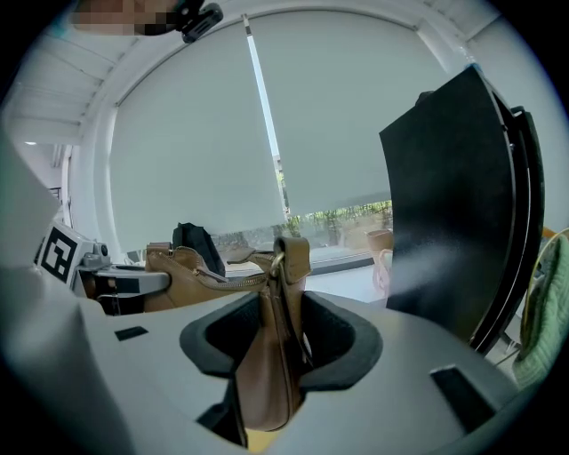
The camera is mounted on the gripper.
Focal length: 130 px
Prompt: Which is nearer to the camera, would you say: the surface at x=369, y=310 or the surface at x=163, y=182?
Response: The surface at x=369, y=310.

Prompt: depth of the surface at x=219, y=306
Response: About 0.072 m.

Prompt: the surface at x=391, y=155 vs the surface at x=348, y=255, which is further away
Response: The surface at x=348, y=255.

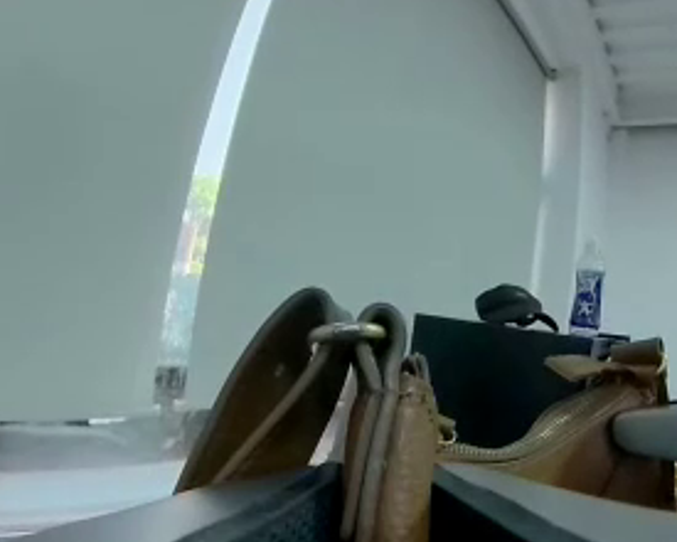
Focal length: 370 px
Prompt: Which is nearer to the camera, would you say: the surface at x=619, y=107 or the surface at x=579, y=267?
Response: The surface at x=579, y=267.

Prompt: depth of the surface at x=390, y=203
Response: About 1.041 m.

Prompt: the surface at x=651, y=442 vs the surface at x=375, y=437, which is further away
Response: The surface at x=651, y=442.

